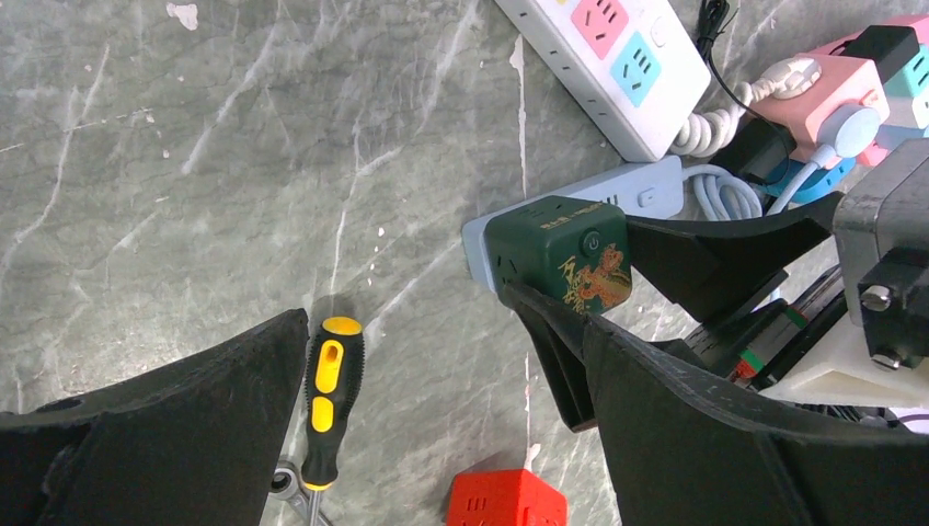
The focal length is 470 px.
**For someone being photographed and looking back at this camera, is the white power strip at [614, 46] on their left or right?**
left

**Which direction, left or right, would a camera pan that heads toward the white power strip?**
right

